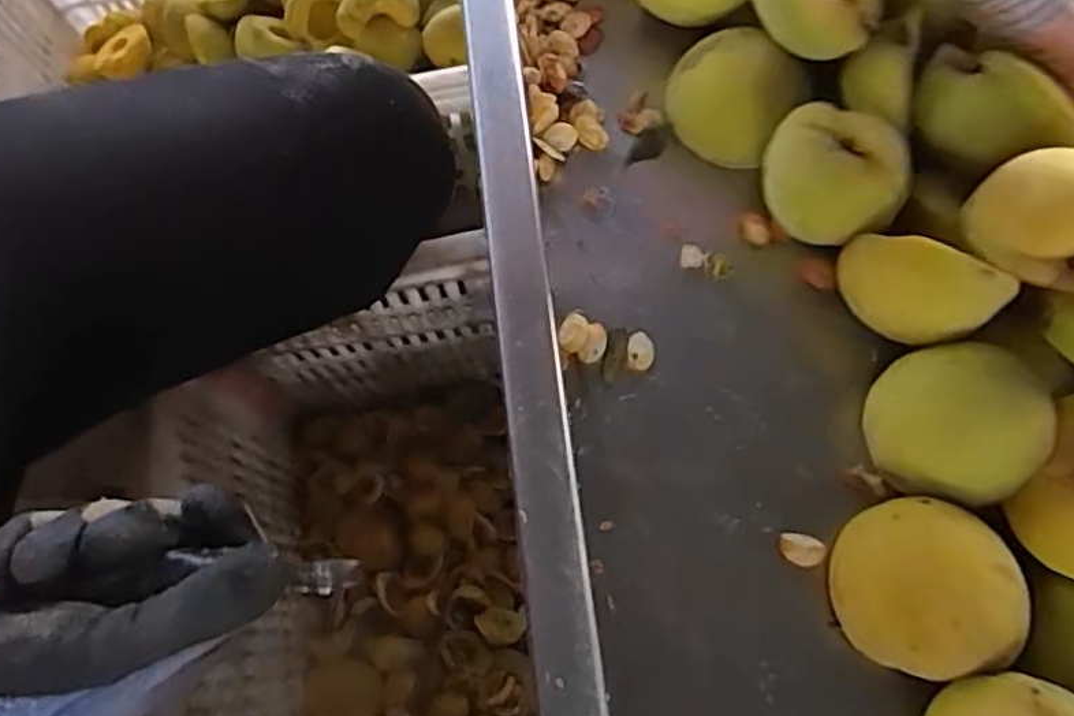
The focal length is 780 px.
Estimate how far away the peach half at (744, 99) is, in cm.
37.4
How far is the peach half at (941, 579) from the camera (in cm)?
28.7
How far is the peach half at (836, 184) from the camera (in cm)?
33.2
